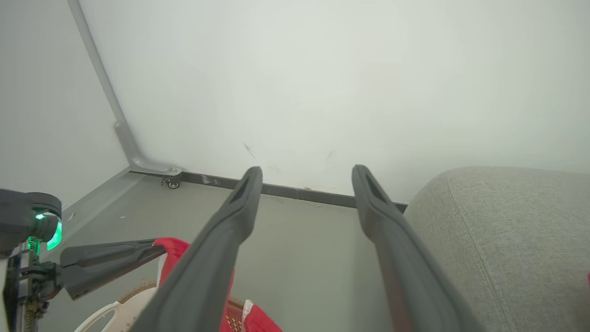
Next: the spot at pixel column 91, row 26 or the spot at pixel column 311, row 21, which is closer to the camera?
spot at pixel column 311, row 21

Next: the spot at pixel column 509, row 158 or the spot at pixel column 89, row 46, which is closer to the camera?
spot at pixel column 509, row 158

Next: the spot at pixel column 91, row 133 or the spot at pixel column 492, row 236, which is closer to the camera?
spot at pixel column 492, row 236

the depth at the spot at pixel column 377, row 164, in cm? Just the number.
70.7

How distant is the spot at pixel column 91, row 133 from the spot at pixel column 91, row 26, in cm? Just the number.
34.0

